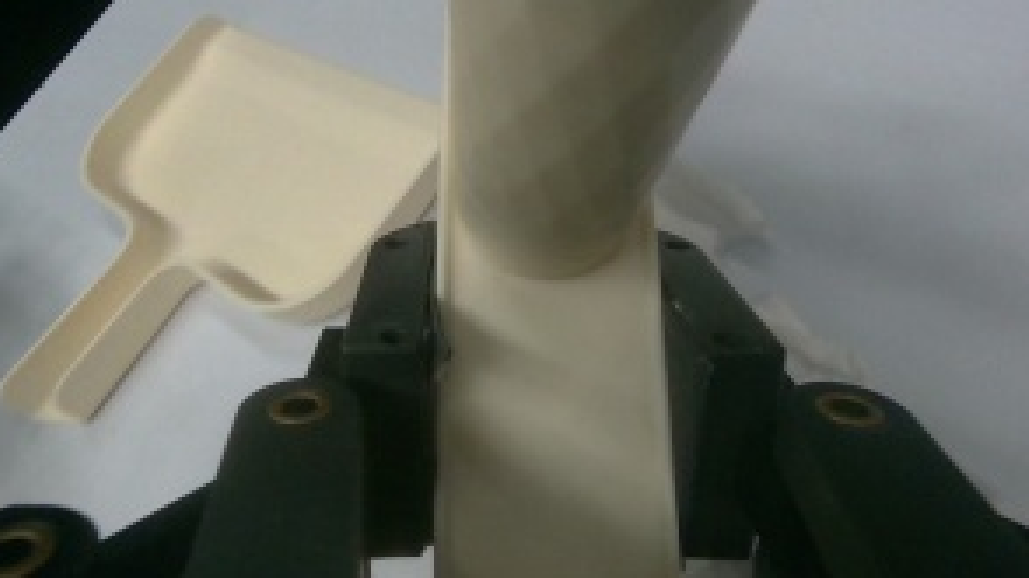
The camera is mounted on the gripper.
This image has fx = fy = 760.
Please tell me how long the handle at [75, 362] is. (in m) 0.08 meters.
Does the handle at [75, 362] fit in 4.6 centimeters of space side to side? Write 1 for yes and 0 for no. 1
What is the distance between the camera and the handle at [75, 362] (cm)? 27 centimeters.
